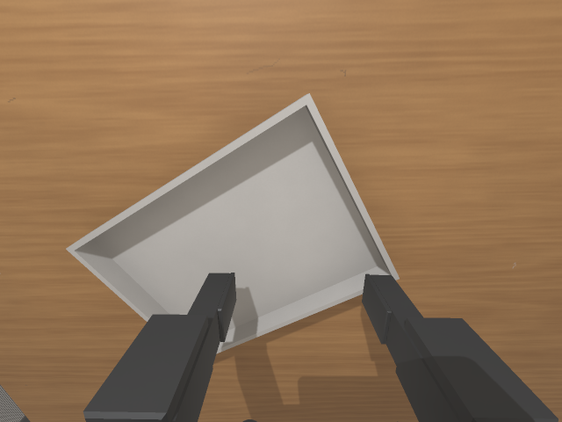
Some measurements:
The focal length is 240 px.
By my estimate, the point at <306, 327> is 0.178 m from the camera.
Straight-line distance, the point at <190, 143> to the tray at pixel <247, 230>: 0.056 m.
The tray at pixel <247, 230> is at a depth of 0.142 m.
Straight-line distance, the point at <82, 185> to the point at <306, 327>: 0.170 m.
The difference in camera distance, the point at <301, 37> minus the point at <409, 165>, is -0.023 m.
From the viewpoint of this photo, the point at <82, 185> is 0.135 m away.
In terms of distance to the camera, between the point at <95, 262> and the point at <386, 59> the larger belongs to the point at <95, 262>.
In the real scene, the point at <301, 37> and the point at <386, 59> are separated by 0.039 m, point to point.
